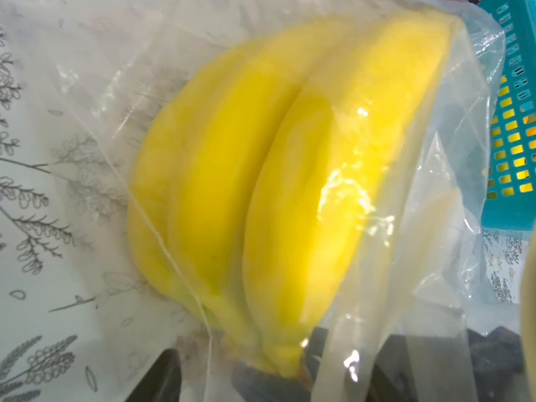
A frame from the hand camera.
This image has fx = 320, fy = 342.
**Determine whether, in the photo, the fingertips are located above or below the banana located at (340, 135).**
Below

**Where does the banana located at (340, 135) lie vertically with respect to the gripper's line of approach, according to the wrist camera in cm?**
Up 6.6 centimetres

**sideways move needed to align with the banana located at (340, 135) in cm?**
Right 1.7 centimetres

